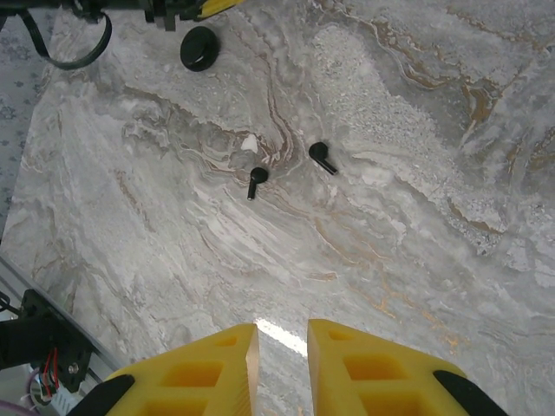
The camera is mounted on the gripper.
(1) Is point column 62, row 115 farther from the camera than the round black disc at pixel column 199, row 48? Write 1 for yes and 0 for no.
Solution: 1
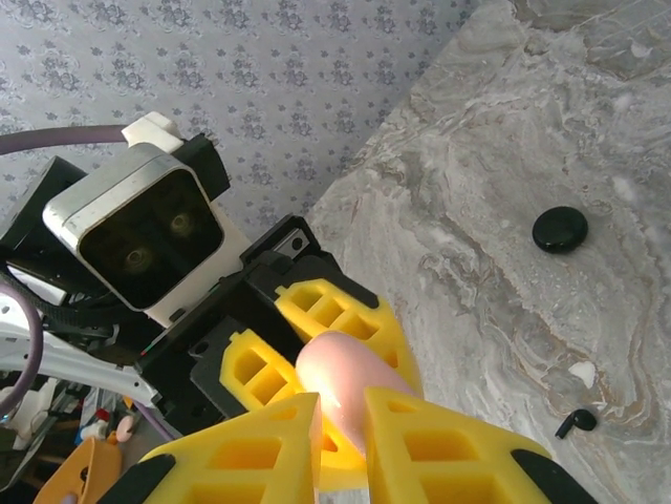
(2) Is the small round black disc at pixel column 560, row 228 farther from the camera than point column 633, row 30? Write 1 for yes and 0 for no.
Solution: 0
